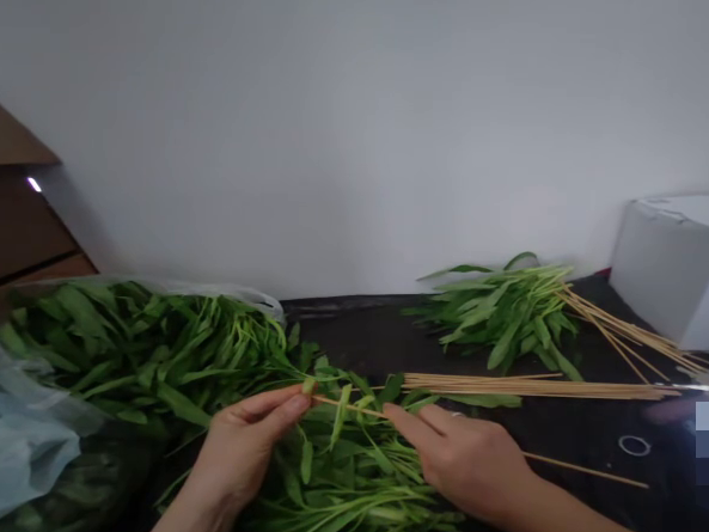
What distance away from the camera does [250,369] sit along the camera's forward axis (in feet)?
1.710

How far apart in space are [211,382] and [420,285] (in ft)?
1.379

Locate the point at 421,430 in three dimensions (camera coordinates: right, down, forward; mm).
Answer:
(52, 168, 267)

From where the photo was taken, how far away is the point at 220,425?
11.82 inches

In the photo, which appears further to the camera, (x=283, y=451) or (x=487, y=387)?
(x=487, y=387)

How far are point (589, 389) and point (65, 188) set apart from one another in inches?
34.30

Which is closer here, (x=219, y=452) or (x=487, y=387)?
(x=219, y=452)

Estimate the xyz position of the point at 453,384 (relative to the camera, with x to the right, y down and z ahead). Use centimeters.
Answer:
(12.5, 19.7, 44.0)

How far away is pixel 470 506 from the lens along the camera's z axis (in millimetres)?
232

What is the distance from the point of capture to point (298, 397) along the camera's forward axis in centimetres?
31.2

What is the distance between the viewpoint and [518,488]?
0.230 m

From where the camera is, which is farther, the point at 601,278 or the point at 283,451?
the point at 601,278

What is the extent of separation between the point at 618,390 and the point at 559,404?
7.2 centimetres

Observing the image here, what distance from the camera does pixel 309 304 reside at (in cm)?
74.2

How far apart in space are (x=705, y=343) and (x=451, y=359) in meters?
0.328

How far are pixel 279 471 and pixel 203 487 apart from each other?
78mm

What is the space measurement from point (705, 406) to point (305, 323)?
57.3 centimetres

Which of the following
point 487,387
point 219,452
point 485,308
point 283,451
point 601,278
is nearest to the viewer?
point 219,452

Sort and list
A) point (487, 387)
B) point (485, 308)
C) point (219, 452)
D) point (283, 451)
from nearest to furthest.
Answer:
point (219, 452)
point (283, 451)
point (487, 387)
point (485, 308)

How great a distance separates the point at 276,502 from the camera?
28.5 cm

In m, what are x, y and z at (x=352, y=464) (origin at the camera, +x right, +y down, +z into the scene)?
(-0.002, 0.245, 0.325)

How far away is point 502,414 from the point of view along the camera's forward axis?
15.12 inches

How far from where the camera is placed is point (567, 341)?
1.632 ft
